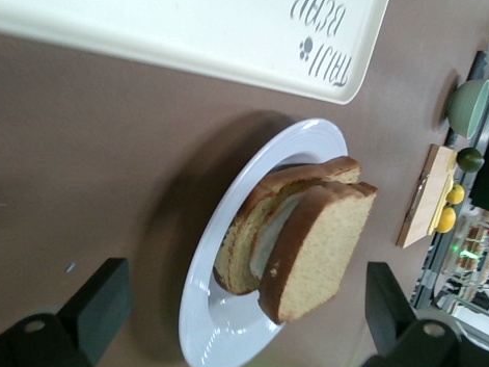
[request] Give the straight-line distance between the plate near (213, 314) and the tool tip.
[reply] 16 centimeters
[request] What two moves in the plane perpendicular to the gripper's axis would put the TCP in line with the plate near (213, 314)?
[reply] left 3 centimeters, then down 9 centimeters
